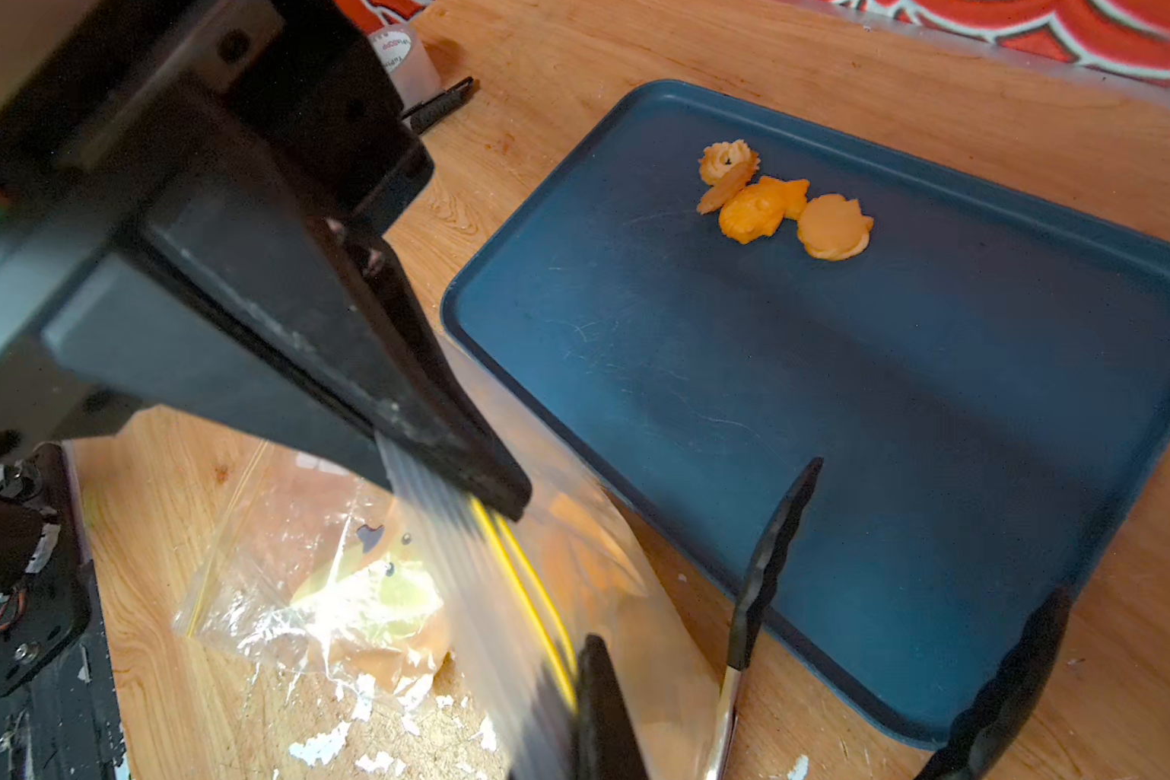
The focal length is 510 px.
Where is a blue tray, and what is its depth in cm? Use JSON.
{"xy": [890, 418], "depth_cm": 27.0}
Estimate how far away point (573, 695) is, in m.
0.078
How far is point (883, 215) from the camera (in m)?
0.323
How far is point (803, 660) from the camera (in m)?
0.229
